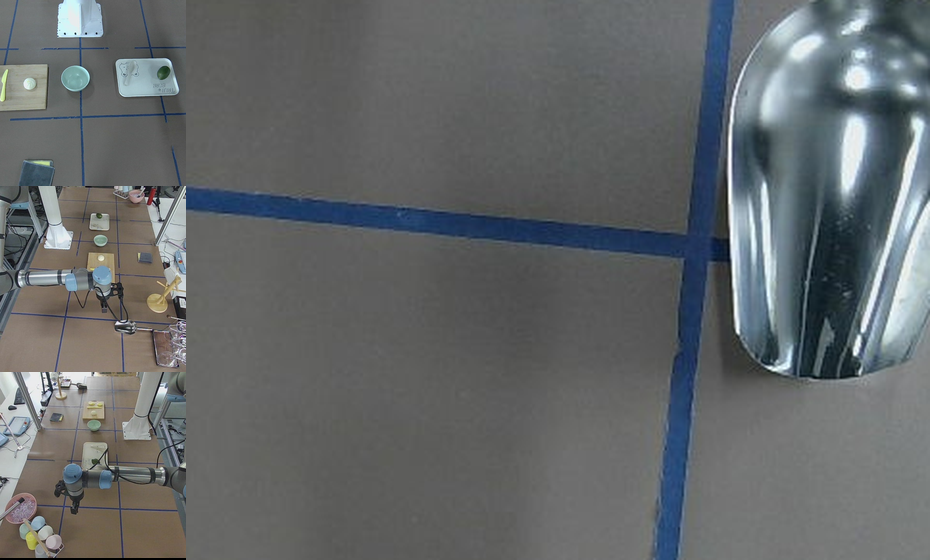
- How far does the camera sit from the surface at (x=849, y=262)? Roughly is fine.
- ~35 cm
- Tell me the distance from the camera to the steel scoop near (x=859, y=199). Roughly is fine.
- ~34 cm
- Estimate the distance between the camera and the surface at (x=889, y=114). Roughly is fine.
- ~34 cm
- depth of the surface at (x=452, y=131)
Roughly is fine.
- ~39 cm
